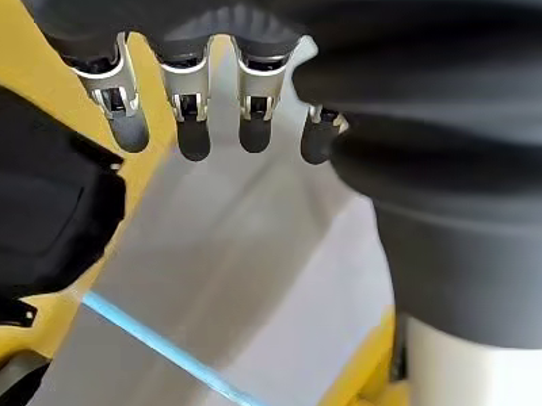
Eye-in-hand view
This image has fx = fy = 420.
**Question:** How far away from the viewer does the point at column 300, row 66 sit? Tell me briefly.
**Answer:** Estimated at 7.3 centimetres.

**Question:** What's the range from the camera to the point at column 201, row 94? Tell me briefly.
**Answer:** About 17.0 centimetres.

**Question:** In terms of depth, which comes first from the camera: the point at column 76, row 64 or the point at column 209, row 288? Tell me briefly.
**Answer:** I'd say the point at column 76, row 64.

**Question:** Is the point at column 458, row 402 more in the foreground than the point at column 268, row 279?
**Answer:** yes

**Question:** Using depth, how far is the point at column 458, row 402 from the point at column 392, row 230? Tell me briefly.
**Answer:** It comes to 2.9 centimetres.

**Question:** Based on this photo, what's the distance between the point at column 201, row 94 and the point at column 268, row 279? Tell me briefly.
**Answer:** I get 67.3 centimetres.

